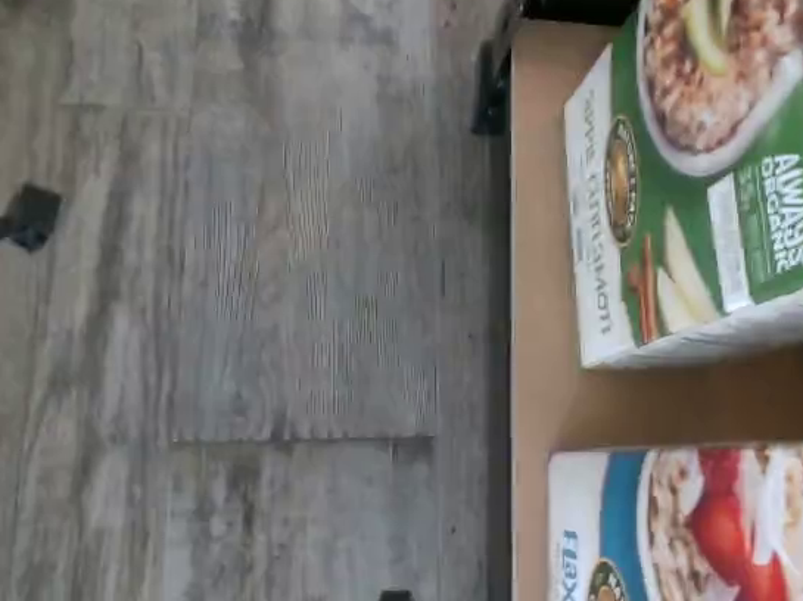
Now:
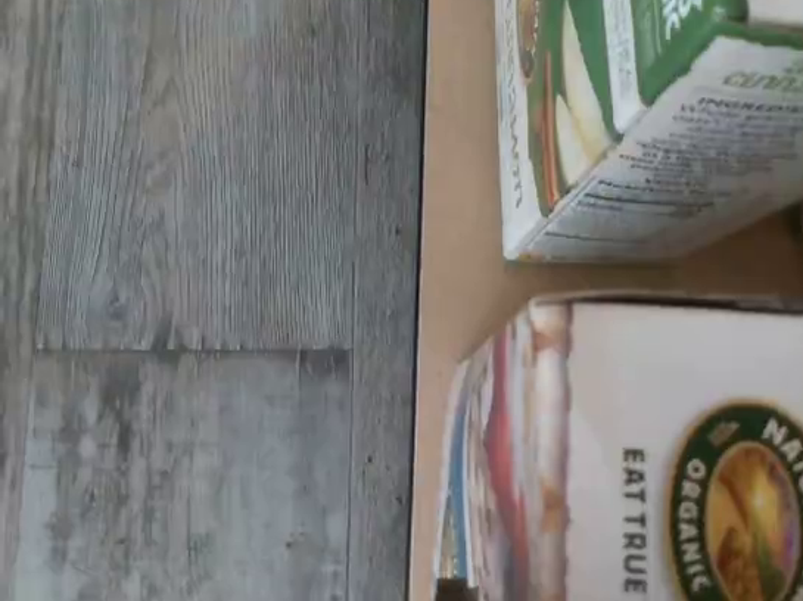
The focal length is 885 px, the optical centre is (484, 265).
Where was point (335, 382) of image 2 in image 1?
[422, 464]
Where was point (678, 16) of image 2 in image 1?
[788, 263]
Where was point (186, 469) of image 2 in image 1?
[300, 541]
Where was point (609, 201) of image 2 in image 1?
[695, 342]
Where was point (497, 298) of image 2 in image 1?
[574, 399]
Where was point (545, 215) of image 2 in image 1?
[638, 345]
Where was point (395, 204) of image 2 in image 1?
[467, 313]
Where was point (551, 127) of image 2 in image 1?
[651, 287]
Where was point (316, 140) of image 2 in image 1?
[400, 261]
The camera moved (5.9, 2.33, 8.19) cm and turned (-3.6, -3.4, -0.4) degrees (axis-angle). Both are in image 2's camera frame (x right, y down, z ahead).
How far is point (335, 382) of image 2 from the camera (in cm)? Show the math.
Same point in image 1: (422, 464)
Lens distortion: small
With the camera's turn undone = (422, 464) rotated by (3.6, 3.4, 0.4) degrees = (474, 406)
Disparity in x = 474 - 335 = 139 px
Pixels from centre = 474 - 484 = -10 px
Depth = (focal length · move right - pixels from centre · move ahead) / disparity = (885 · 5.9 - (-10) · 8.19) / 139 = (5221.5 - (-81.9)) / 139 = 5303.4 / 139 = 38.2 cm
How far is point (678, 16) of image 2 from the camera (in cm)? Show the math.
Same point in image 1: (788, 263)
Lens distortion: small
With the camera's turn undone = (788, 263) rotated by (3.6, 3.4, 0.4) degrees = (849, 209)
Disparity in y = 209 - 16 = 193 px
Pixels from centre = 209 - 265 = -56 px
Depth = (focal length · move down - pixels from centre · move ahead) / disparity = (885 · 2.33 - (-56) · 8.19) / 193 = (2062.05 - (-458.64)) / 193 = 2520.69 / 193 = 13.1 cm
